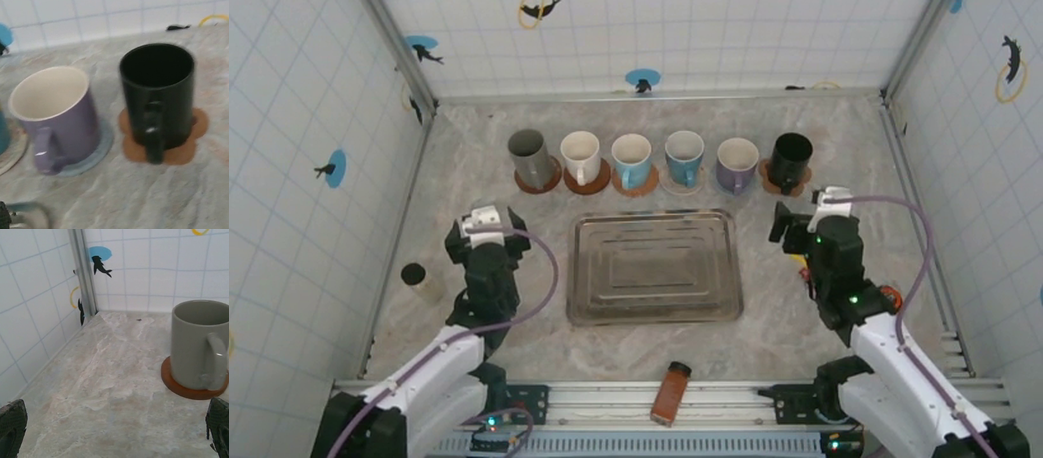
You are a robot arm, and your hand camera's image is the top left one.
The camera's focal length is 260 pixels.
Prompt: How far in front of the end effector tip, along its axis, is the black cup near (x=158, y=95)?
A. 3.6 centimetres B. 16.3 centimetres C. 7.7 centimetres
Response: B

Prompt: How far in front of the end effector tip, along its axis, is the purple cup near (x=57, y=118)?
A. 15.6 centimetres B. 31.8 centimetres C. 7.7 centimetres
Response: A

Prompt: How far in front of the end effector tip, along its axis, is the flower-shaped coaster near (x=184, y=148)?
A. 39.9 centimetres B. 19.4 centimetres
Response: B

Prompt: The flower-shaped coaster near (x=184, y=148) is to the right of the end effector, true?
A. Yes B. No
Response: A

Prompt: How far do I shift left or right to line up with the black cup near (x=158, y=95)?
A. right by 2.2 centimetres B. left by 2.2 centimetres
Response: A

Prompt: Is the purple cup near (x=57, y=118) right of the gripper or left of it?
A. right B. left
Response: B

